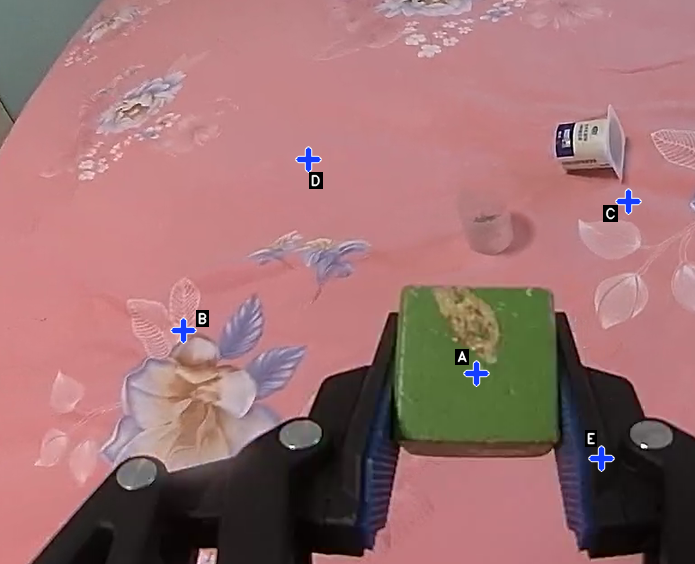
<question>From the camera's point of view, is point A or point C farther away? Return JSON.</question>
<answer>{"value": "point C"}</answer>
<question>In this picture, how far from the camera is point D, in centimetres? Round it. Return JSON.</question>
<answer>{"value_cm": 69}</answer>
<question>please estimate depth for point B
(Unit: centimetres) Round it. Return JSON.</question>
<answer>{"value_cm": 57}</answer>
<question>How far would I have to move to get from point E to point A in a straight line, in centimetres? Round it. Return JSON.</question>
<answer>{"value_cm": 3}</answer>
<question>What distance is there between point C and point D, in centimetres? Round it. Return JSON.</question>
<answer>{"value_cm": 39}</answer>
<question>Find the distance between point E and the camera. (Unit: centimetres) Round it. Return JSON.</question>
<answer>{"value_cm": 7}</answer>
